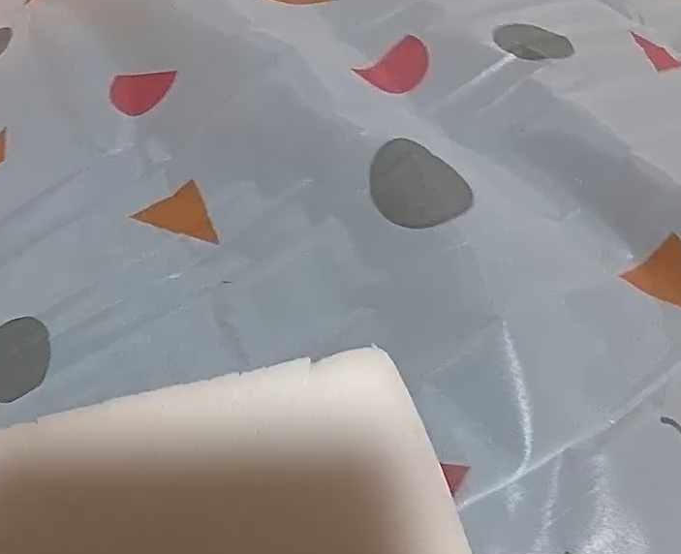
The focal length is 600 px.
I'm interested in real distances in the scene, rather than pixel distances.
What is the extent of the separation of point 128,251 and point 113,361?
0.041 metres

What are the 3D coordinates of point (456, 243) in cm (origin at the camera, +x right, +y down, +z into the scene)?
(3.3, -1.0, 16.7)

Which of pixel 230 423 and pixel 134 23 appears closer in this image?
pixel 230 423

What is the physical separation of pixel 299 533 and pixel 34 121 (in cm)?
22.4

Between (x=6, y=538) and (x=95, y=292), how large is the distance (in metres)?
0.105

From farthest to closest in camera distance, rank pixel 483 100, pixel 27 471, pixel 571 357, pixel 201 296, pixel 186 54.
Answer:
1. pixel 186 54
2. pixel 483 100
3. pixel 201 296
4. pixel 571 357
5. pixel 27 471

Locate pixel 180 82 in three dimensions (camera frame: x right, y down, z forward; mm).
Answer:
(-57, -78, 221)

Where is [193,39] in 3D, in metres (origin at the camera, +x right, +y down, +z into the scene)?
(-0.053, -0.100, 0.227)

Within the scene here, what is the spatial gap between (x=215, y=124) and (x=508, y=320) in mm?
120

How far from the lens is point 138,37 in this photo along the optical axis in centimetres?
23.9

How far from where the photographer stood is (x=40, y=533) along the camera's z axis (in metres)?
0.090

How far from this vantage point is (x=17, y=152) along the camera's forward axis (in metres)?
0.230

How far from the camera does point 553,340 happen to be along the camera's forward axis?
15.2 centimetres

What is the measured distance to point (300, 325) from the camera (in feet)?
0.536

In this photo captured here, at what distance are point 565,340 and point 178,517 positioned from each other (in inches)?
4.27

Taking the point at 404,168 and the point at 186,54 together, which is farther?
the point at 186,54

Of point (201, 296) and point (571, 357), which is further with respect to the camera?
point (201, 296)

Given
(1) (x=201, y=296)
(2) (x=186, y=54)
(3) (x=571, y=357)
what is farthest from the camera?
(2) (x=186, y=54)

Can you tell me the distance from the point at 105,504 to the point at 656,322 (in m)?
0.147

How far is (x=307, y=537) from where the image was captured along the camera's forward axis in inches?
3.71

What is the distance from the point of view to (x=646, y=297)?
15.6cm

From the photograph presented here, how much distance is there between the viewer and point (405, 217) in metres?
0.172

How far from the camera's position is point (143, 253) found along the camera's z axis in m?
0.188
